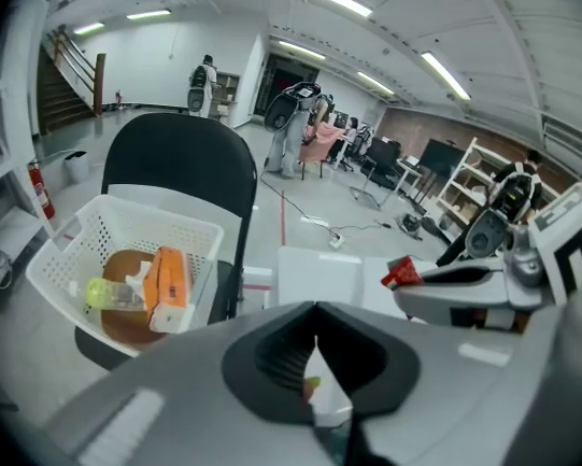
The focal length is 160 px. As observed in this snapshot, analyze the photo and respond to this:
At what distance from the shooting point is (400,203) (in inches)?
115.84

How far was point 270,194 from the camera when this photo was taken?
168.8cm

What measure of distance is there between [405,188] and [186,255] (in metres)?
4.947

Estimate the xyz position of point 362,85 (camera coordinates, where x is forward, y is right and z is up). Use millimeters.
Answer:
(3772, 2187, 4846)

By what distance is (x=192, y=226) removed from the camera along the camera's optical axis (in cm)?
31.2

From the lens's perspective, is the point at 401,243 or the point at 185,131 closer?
the point at 185,131

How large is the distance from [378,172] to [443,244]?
5.757ft

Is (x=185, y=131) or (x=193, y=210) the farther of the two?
(x=193, y=210)

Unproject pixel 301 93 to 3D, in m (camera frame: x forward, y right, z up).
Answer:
(1.476, 0.077, 1.592)

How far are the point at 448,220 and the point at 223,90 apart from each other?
17.306 ft

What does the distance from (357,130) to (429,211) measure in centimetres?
255.4

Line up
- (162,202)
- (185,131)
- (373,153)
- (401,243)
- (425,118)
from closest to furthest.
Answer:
1. (185,131)
2. (162,202)
3. (401,243)
4. (373,153)
5. (425,118)

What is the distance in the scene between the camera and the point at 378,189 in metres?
3.151

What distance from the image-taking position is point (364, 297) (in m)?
0.504

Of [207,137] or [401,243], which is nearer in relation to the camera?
[207,137]

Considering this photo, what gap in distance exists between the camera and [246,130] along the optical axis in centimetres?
372.2

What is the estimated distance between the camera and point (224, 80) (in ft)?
8.215

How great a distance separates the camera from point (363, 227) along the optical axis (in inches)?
68.18

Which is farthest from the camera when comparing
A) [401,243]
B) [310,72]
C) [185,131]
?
[310,72]

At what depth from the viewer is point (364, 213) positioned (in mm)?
2002

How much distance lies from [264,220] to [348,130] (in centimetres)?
280.3

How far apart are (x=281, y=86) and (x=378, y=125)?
3.876m

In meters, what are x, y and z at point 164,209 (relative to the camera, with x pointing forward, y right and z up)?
(1.118, -0.997, 0.168)
